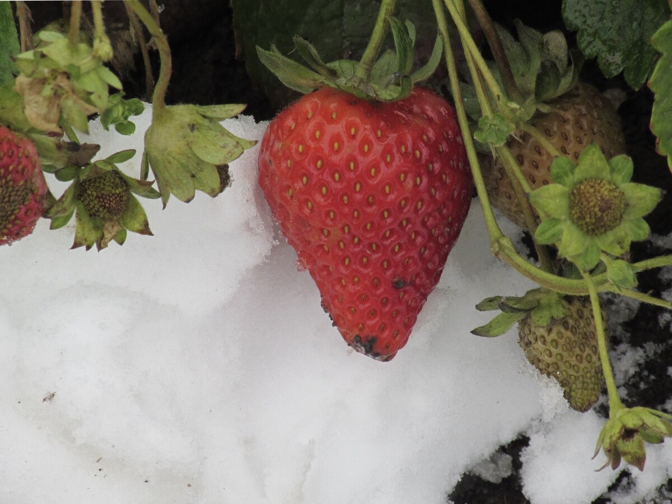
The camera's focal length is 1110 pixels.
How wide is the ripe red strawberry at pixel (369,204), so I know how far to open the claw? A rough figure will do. About 4 cm
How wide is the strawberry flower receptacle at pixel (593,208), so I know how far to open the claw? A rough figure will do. About 2 cm
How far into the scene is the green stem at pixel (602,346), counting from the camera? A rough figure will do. About 18 cm
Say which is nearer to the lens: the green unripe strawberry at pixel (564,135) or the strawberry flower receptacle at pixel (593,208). The strawberry flower receptacle
